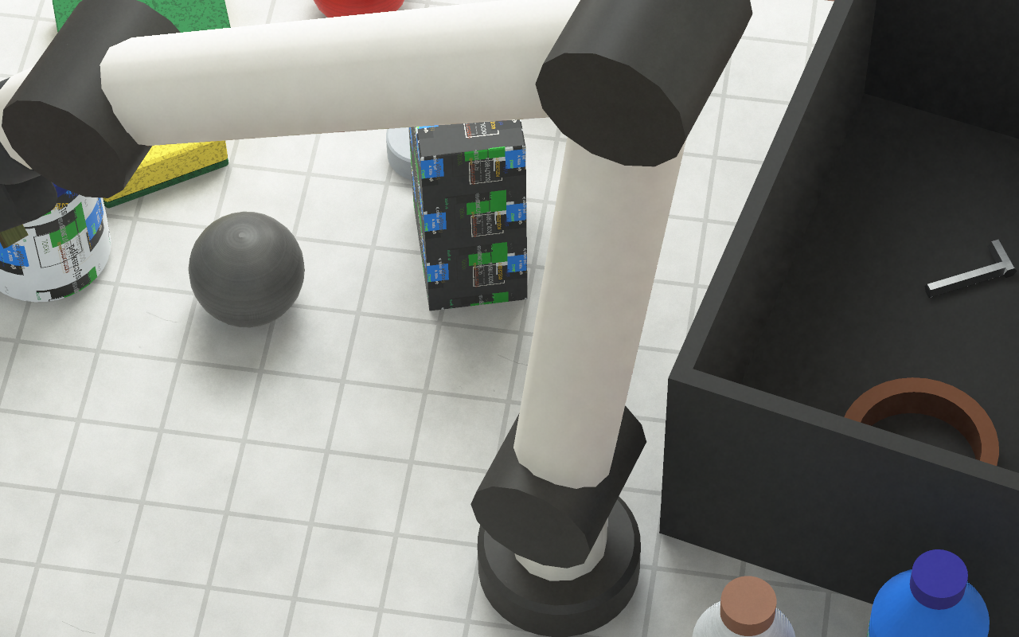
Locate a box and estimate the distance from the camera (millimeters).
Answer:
[470,212], 1835 millimeters

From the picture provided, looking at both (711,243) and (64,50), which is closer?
(64,50)

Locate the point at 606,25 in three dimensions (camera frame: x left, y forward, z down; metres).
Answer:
(-0.043, 1.342, -0.131)

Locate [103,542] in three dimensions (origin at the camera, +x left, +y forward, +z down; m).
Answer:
(0.246, 1.821, 0.136)

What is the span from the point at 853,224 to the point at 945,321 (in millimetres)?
93

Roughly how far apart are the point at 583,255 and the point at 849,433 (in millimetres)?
251

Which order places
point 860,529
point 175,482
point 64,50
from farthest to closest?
point 175,482, point 860,529, point 64,50

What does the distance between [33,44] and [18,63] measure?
0.018 metres

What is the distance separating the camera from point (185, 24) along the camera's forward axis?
202.1 cm

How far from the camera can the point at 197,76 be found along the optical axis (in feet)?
4.943

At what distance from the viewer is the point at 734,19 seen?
1372 mm

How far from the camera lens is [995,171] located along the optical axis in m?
1.971

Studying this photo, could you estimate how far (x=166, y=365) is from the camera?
6.217ft

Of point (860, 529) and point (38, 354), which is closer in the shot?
point (860, 529)

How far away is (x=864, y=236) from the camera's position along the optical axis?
1942mm

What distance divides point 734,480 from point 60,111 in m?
0.460

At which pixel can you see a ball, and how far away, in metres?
(246, 269), 1.855 metres

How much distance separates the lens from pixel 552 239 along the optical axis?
1507 millimetres

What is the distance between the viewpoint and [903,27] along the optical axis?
194.3 centimetres
